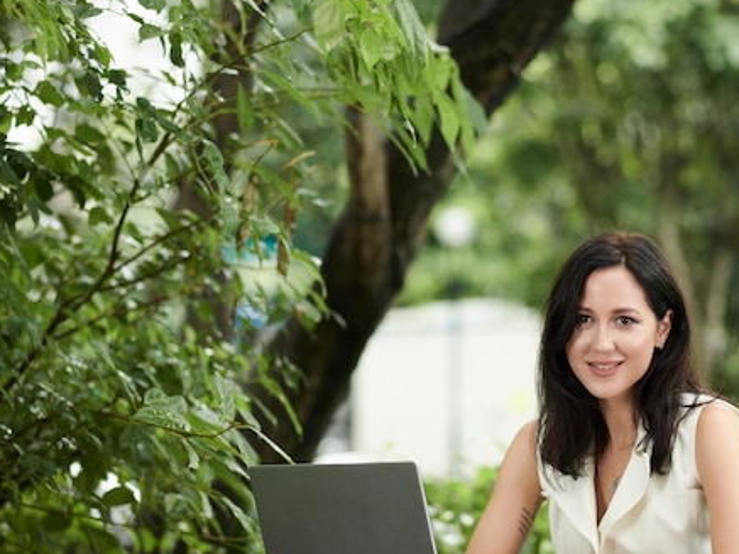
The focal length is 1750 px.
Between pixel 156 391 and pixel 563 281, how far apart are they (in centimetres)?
90

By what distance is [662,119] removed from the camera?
14646mm

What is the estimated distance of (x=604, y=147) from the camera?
1538 centimetres

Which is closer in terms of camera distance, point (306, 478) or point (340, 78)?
point (306, 478)

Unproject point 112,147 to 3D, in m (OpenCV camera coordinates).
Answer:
(-0.69, -0.35, 4.74)

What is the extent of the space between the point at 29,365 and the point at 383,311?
6.15 feet

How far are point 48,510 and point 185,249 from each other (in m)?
0.72

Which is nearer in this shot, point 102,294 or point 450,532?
point 102,294

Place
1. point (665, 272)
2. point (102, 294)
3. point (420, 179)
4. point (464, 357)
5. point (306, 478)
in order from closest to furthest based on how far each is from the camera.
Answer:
point (306, 478), point (665, 272), point (102, 294), point (420, 179), point (464, 357)

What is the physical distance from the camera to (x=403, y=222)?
559 centimetres

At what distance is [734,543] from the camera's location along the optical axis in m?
3.38

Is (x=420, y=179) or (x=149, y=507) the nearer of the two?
(x=149, y=507)

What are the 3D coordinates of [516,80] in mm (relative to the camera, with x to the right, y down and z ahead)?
(466, -624, 5541)

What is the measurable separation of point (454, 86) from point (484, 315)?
836 inches

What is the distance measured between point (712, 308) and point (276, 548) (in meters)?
12.8

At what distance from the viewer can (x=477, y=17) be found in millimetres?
5506

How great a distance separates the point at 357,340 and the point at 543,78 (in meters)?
9.93

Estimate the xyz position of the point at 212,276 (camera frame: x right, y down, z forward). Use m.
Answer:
(-0.40, 0.00, 4.49)

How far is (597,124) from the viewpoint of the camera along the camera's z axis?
14791mm

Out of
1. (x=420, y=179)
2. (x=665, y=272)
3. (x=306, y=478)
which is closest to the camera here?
(x=306, y=478)

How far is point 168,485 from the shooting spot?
4.22 metres

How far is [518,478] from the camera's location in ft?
12.7

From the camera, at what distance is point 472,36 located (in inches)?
216
